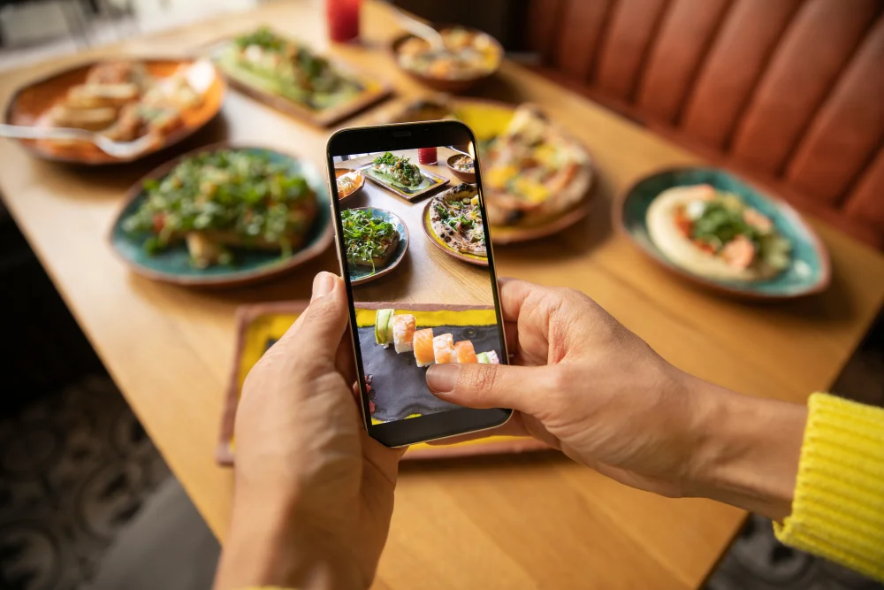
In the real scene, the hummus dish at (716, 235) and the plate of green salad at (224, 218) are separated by twenty-three inches, point to point.
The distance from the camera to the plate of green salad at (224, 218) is thirty-one inches.
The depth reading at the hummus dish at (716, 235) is thirty-one inches.
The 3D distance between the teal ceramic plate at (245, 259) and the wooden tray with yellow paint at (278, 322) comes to five inches.
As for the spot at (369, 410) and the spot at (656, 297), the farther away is the spot at (656, 297).
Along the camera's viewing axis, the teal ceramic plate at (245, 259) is thirty-one inches out.
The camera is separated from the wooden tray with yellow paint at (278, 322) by twenty-seven inches.
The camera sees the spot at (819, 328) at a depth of twenty-nine inches.
